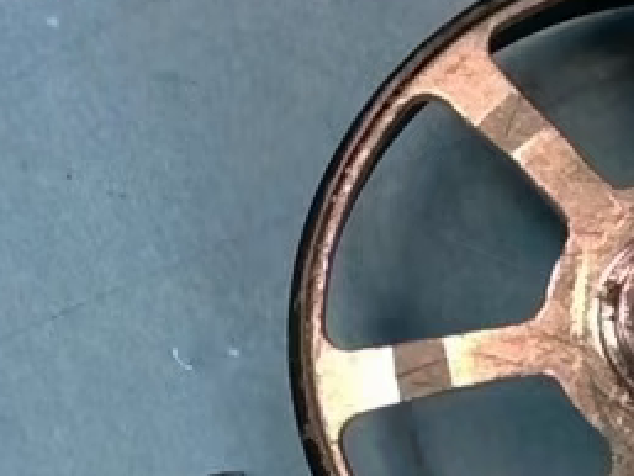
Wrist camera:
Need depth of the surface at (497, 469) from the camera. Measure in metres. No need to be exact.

0.13

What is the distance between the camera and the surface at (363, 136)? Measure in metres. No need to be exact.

0.12

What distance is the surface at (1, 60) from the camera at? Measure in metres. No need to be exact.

0.16

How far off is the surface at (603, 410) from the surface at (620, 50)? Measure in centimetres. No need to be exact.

5

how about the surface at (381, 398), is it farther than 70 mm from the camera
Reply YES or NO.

YES.

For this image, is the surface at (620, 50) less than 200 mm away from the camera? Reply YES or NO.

YES.

